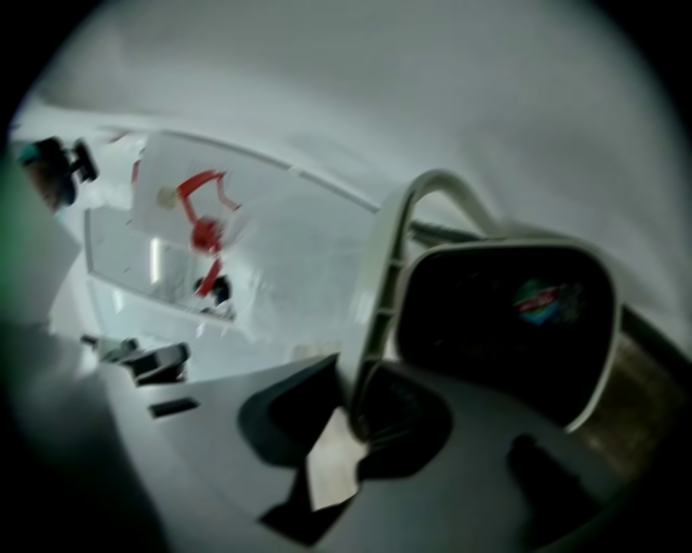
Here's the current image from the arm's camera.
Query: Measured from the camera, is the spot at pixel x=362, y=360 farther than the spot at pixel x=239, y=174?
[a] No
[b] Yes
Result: a
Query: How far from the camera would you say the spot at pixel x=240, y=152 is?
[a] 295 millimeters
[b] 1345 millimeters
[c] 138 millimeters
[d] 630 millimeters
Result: a
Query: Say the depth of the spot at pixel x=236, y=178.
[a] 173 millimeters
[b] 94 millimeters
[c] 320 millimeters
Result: c
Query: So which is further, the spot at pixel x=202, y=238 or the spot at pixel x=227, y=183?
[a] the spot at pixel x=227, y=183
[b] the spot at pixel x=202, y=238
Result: a
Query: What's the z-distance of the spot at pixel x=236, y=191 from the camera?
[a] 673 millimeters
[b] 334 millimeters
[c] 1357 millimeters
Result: b
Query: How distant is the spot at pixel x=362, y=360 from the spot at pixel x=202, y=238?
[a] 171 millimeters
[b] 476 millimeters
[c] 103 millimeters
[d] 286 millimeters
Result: d
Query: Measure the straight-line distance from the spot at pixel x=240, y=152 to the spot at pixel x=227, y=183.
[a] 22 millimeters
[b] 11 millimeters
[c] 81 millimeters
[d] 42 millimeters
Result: c
